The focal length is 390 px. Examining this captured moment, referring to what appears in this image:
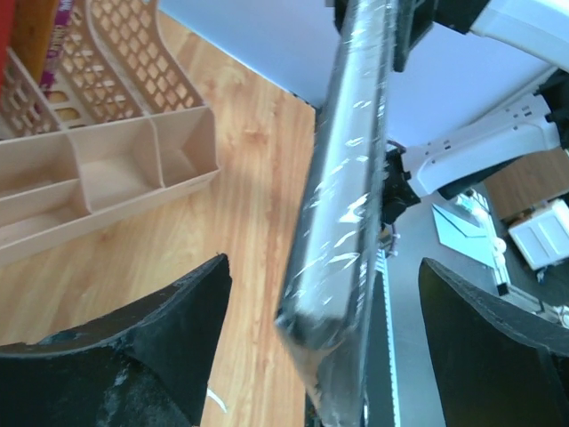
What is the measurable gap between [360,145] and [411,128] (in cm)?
85.0

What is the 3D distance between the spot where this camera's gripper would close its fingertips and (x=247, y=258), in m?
0.363

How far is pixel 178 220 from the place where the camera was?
0.474m

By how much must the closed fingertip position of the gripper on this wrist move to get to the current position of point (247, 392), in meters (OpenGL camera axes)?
(-0.055, -0.174, -0.269)

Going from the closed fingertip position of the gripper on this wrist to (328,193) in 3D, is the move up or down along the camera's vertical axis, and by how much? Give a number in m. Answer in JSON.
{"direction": "up", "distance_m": 0.023}

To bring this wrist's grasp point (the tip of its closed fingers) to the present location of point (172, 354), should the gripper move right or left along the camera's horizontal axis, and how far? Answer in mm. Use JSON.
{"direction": "left", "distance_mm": 42}

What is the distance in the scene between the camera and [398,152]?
559 millimetres

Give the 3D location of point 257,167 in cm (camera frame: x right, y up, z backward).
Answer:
(-4.0, 7.0, -59.5)

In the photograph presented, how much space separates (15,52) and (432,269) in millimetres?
424

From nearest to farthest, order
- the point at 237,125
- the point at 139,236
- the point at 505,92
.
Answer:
the point at 139,236
the point at 237,125
the point at 505,92

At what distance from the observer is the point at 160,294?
104 millimetres

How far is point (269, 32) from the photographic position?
730 mm

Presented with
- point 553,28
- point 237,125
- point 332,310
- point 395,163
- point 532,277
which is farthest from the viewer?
point 532,277

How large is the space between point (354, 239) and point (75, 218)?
1.255 feet

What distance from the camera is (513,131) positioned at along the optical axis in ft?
1.472

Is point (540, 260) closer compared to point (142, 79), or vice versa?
point (142, 79)

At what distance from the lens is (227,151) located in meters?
0.575

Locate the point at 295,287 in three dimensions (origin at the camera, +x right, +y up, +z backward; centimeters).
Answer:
(0.2, -1.4, -7.2)

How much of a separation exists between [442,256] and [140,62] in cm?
64.4

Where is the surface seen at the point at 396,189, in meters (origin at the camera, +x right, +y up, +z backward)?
(0.165, 0.035, -0.554)

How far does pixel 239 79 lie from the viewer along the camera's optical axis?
2.216ft

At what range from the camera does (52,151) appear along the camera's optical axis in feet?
1.163

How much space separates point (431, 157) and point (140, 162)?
36.9cm

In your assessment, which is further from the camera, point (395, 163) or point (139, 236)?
point (395, 163)

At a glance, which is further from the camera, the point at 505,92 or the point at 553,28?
the point at 505,92

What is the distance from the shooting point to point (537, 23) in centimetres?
34.0

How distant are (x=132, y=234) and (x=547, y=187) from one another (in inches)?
135.24
